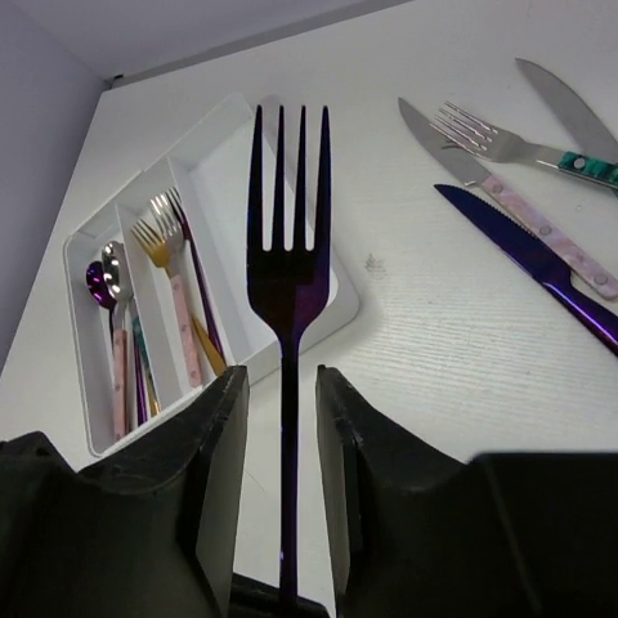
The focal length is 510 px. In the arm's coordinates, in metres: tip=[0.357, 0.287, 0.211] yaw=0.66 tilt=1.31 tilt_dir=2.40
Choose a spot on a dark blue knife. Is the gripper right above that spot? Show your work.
Dark blue knife: at (525, 250)
Spot straight below the gripper: (466, 454)
Gap right in the image ≈ 0.057 m
Gap up in the image ≈ 0.122 m
Image right, in the arm's axes = (cos(yaw), sin(yaw)) = (cos(0.66), sin(0.66)) = (0.790, 0.613)
Image up, in the arm's axes = (-sin(yaw), cos(yaw)) = (-0.613, 0.790)
Move = gap right * image right + gap up * image up = 0.057 * (0.790, 0.613) + 0.122 * (-0.613, 0.790) = (-0.030, 0.131) m
Goal = tip + move = (0.357, 0.287) + (-0.030, 0.131) = (0.327, 0.418) m
Length of the move = sqrt((-0.030)^2 + 0.131^2) = 0.134 m
Lined up (within 0.02 m)? 0.134 >= 0.02, so no
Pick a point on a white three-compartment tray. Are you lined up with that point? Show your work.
White three-compartment tray: at (205, 166)
Spot straight below the gripper: (466, 454)
Gap right in the image ≈ -0.222 m
Gap up in the image ≈ 0.306 m
Image right, in the arm's axes = (cos(yaw), sin(yaw)) = (cos(0.66), sin(0.66)) = (0.790, 0.613)
Image up, in the arm's axes = (-sin(yaw), cos(yaw)) = (-0.613, 0.790)
Move = gap right * image right + gap up * image up = -0.222 * (0.790, 0.613) + 0.306 * (-0.613, 0.790) = (-0.363, 0.106) m
Goal = tip + move = (0.357, 0.287) + (-0.363, 0.106) = (-0.006, 0.393) m
Length of the move = sqrt((-0.363)^2 + 0.106^2) = 0.378 m
Lined up (within 0.02 m)? 0.378 >= 0.02, so no
